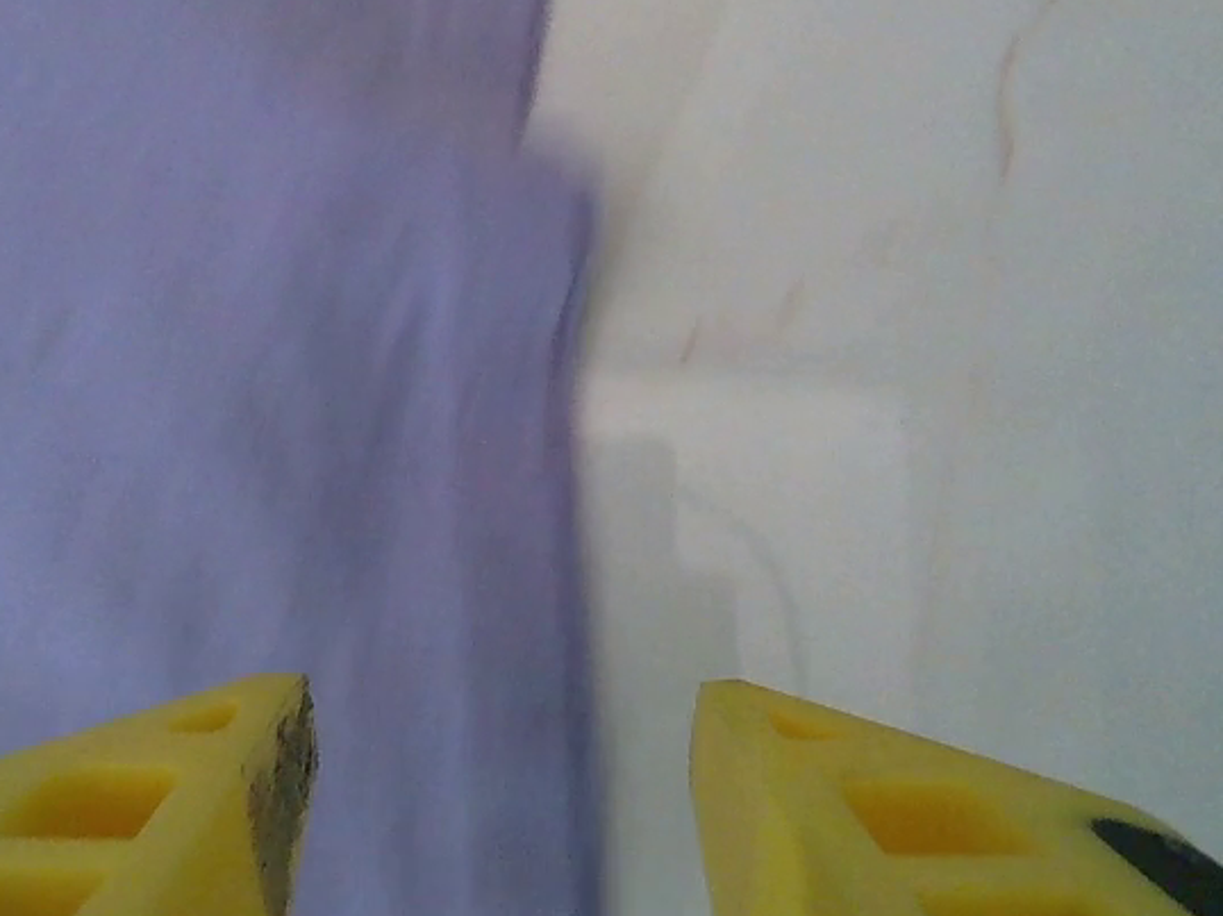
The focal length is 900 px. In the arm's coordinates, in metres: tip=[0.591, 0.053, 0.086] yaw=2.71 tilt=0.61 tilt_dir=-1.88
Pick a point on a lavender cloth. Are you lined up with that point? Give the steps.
Lavender cloth: pixel (169, 360)
Spot straight below the gripper: (533, 641)
Error right in the picture ≈ -0.068 m
Error up in the picture ≈ 0.050 m
Picture right, in the arm's axes = (cos(yaw), sin(yaw)) = (cos(2.71), sin(2.71)) = (-0.908, 0.418)
Picture up, in the arm's axes = (-sin(yaw), cos(yaw)) = (-0.418, -0.908)
Move = error right × picture right + error up × picture up = -0.068 × (-0.908, 0.418) + 0.050 × (-0.418, -0.908) = (0.041, -0.074) m
New position = tip + move = (0.591, 0.053) + (0.041, -0.074) = (0.632, -0.021) m
Length of the move = √(0.041² + (-0.074)²) = 0.085 m
Lined up (within 0.02 m)? 0.085 ≥ 0.02, so no
